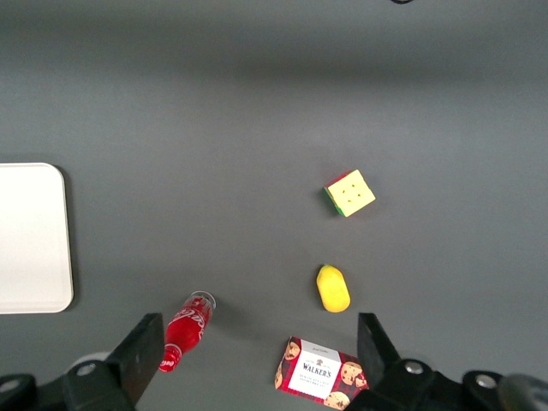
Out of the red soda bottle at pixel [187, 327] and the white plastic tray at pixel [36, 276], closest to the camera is the red soda bottle.
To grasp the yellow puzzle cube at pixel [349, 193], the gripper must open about 60 mm.
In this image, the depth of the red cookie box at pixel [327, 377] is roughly 573 mm.
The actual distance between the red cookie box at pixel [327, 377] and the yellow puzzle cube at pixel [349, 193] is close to 324 mm.
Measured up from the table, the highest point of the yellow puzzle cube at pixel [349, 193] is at 52 mm.
